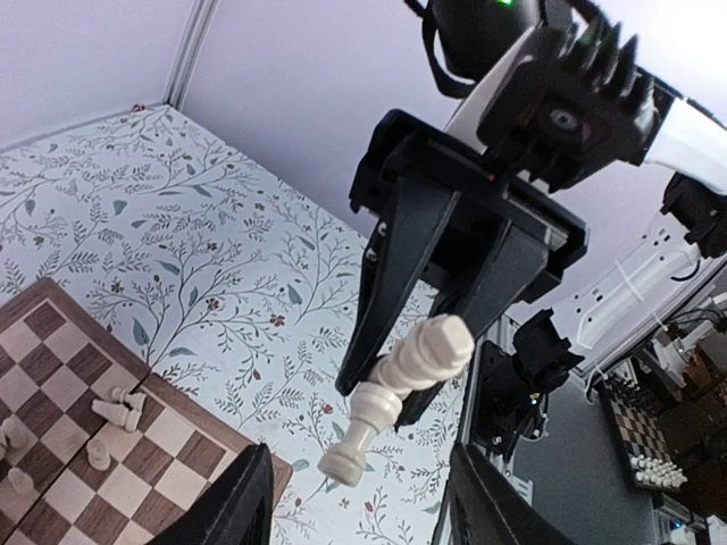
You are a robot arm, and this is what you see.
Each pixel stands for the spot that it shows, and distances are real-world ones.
Euclidean the spot at x=575, y=442–the spot at x=606, y=82: 64.1 cm
depth to the spot at x=606, y=82: 6.4 cm
farther from lens, the spot at x=521, y=510 or the spot at x=274, y=182: the spot at x=274, y=182
the spot at x=410, y=82 to the spot at x=274, y=182 dist: 27.5 cm
line length the spot at x=521, y=510 to the spot at x=422, y=526: 33.5 cm
